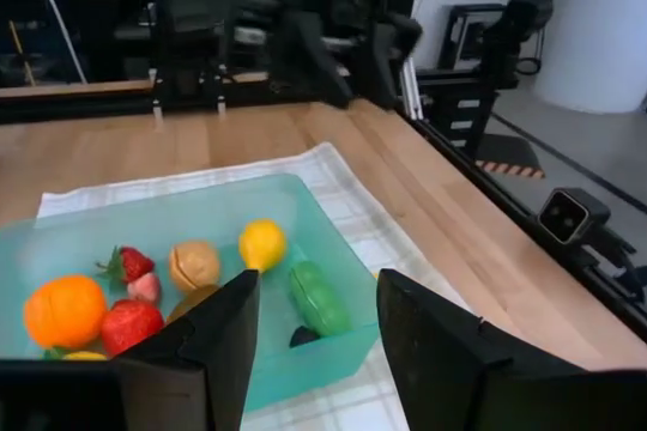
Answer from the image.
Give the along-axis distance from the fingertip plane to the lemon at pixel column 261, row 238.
0.219 meters

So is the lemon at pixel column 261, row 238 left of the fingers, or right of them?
Left

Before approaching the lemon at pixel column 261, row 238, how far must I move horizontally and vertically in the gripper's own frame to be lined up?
0.032 meters to the left, 0.077 meters down

